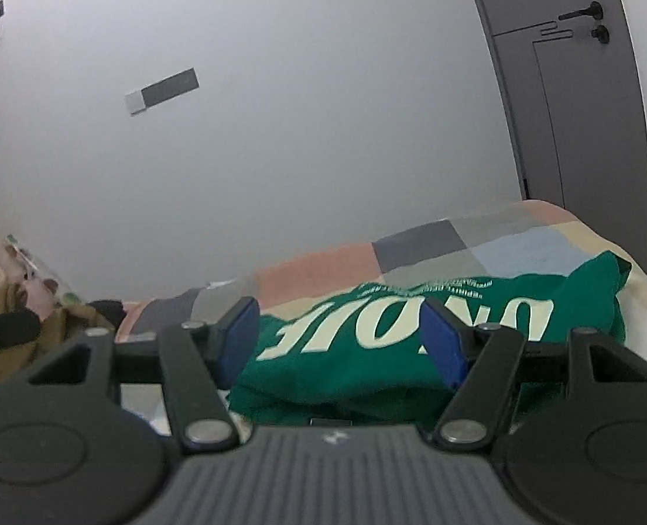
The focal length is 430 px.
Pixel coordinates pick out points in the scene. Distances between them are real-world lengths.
The distance from the spot at pixel (303, 258) to the spot at pixel (572, 157) is 1.1 metres.
The spot at pixel (277, 235) lies at a distance from the spot at pixel (399, 156) of about 0.6 metres.
The spot at pixel (287, 51) lies at a distance from the spot at pixel (88, 297) of about 1.5 metres.
In camera coordinates, the spot at pixel (382, 124) has a depth of 1.7 metres.
From the look of it, the spot at pixel (399, 156) is 1.7 metres from the camera.
Along the camera's viewing axis, the spot at pixel (303, 258) is 0.8 metres out.
The spot at pixel (287, 51) lies at roughly 1.5 metres from the camera.
